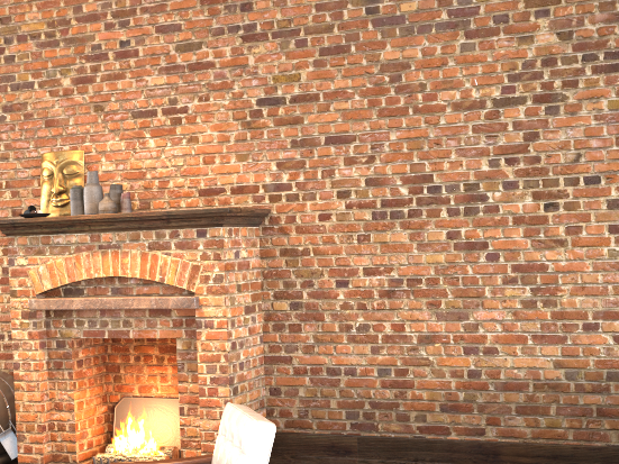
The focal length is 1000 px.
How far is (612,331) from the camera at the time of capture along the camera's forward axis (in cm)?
620

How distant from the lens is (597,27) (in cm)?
624

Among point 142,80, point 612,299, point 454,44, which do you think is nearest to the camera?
point 612,299

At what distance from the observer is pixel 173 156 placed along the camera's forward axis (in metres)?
7.45

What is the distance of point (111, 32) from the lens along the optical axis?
765cm

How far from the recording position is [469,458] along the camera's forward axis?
258 inches

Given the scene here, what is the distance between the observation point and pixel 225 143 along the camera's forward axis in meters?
7.27

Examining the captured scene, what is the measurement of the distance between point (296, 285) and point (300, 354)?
488 millimetres

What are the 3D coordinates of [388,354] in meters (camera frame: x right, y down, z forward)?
(0.54, 0.84, 6.79)

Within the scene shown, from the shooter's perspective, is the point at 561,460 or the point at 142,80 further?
the point at 142,80

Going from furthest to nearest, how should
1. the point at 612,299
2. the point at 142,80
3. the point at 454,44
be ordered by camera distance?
the point at 142,80 > the point at 454,44 > the point at 612,299

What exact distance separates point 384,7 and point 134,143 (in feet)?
7.11

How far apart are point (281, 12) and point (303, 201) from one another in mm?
1337

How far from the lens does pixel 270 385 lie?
7.14 metres

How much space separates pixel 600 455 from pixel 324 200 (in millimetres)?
2499

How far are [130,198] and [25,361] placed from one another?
144cm

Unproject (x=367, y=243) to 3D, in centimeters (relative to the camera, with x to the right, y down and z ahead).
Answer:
(40, 8, 684)

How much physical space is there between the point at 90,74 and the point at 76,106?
266 millimetres

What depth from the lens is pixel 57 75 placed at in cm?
786

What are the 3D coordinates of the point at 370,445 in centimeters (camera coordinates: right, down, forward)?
(42, 148, 683)

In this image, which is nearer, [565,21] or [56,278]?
[565,21]

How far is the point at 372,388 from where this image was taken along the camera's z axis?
22.4 ft

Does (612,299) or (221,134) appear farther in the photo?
(221,134)
